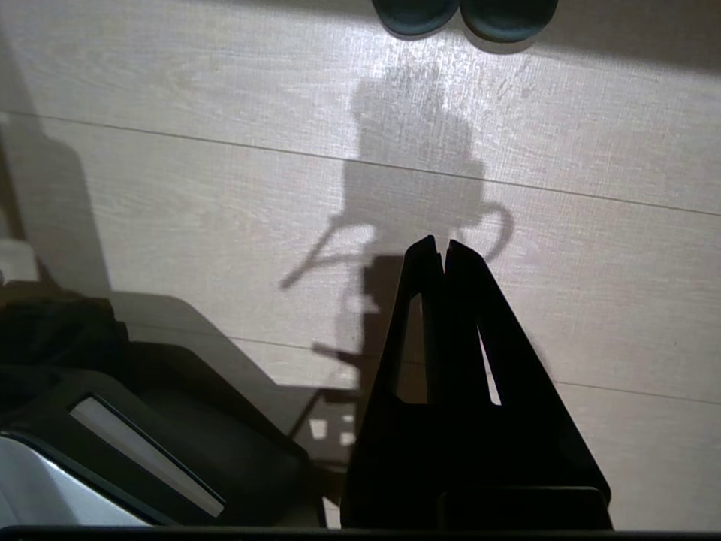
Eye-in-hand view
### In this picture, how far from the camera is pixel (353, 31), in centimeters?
43.1 centimeters

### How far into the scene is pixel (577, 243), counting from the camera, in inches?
17.9 inches

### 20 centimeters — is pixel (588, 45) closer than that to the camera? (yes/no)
no

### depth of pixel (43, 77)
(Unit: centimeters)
47.0 centimeters

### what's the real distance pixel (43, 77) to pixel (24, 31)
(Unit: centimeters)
4.0 centimeters

